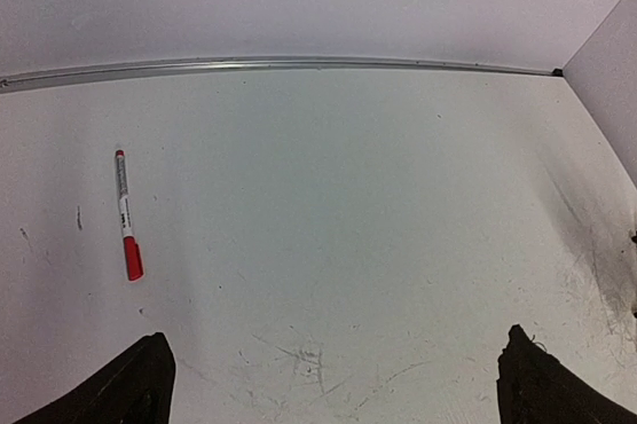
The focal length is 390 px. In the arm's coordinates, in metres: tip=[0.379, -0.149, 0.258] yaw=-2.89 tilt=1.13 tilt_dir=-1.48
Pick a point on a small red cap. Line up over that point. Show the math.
Small red cap: at (134, 266)
Spot straight below the gripper: (243, 398)
Error right in the picture ≈ -0.113 m
Error up in the picture ≈ 0.103 m
Picture right, in the arm's axes = (cos(yaw), sin(yaw)) = (cos(-2.89), sin(-2.89)) = (-0.969, -0.249)
Picture up, in the arm's axes = (-sin(yaw), cos(yaw)) = (0.249, -0.969)
Move = error right * picture right + error up * picture up = -0.113 * (-0.969, -0.249) + 0.103 * (0.249, -0.969) = (0.135, -0.072) m
Goal = tip + move = (0.379, -0.149) + (0.135, -0.072) = (0.514, -0.221) m
Distance to move = sqrt(0.135^2 + (-0.072)^2) = 0.153 m
Already lined up (within 0.02 m)? 0.153 >= 0.02, so no
